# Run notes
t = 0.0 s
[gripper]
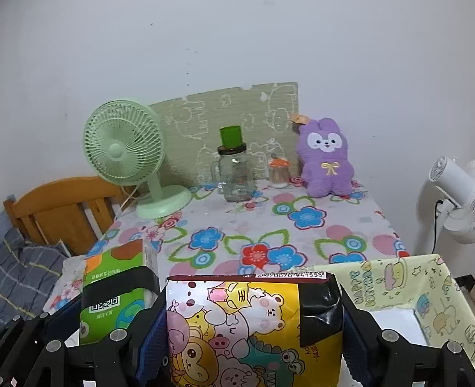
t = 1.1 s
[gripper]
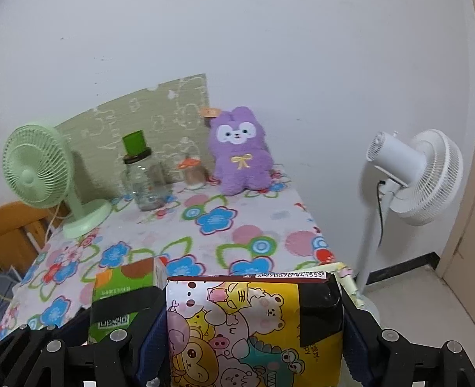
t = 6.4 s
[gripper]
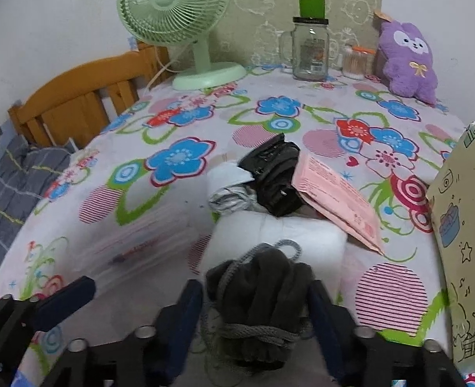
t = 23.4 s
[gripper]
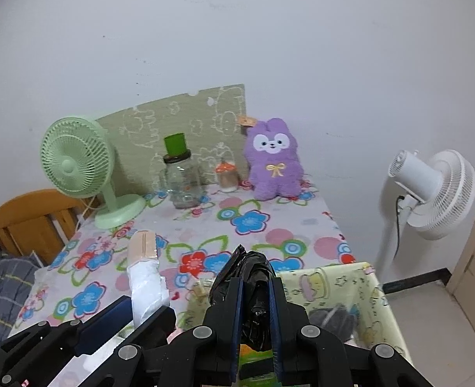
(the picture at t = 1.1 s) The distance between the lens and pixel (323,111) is 0.626 metres.
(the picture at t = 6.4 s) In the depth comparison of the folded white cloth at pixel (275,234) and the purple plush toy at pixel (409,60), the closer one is the folded white cloth.
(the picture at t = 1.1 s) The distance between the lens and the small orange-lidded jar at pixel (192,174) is 0.596 metres.
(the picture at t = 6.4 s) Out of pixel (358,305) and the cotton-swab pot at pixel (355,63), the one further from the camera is the cotton-swab pot at pixel (355,63).
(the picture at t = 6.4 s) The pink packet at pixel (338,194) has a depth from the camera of 0.148 metres.
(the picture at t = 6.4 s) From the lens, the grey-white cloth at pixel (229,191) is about 0.168 metres away.
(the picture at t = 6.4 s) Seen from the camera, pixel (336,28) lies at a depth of 0.456 metres.
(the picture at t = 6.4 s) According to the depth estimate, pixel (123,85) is 0.645 metres from the camera.
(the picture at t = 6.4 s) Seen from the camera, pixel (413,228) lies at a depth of 0.165 metres.
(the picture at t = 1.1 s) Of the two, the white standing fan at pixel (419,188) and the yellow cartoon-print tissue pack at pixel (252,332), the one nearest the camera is the yellow cartoon-print tissue pack.
